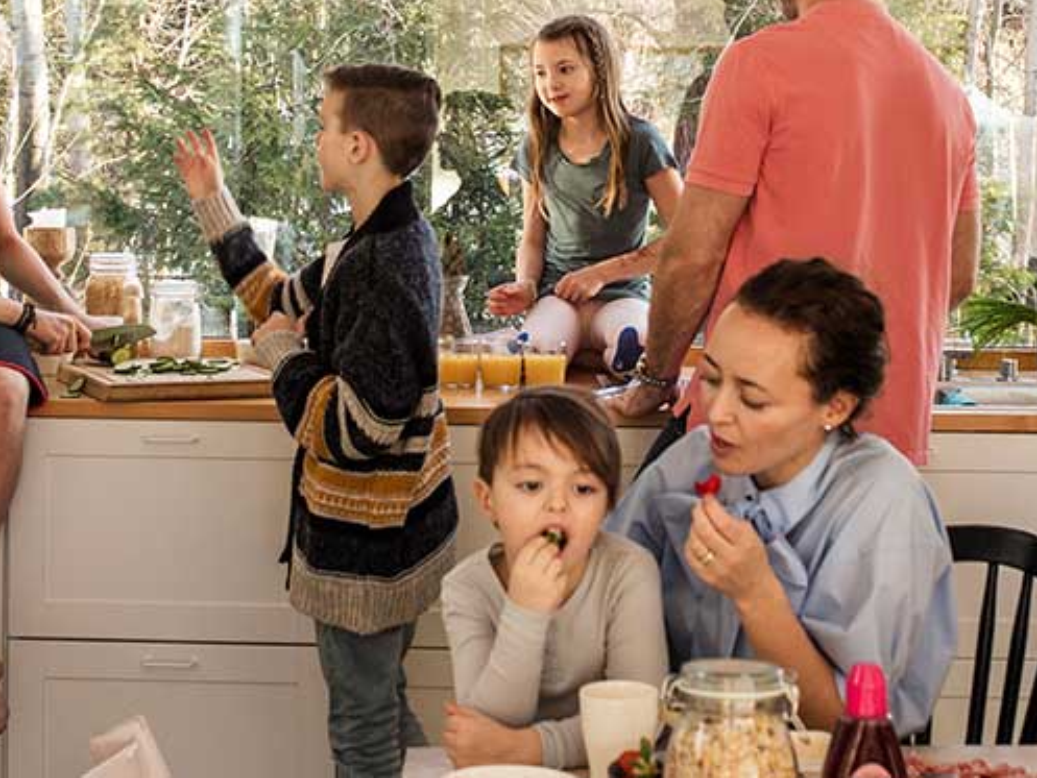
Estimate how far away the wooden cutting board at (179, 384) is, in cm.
378.7
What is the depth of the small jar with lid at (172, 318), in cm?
421.9
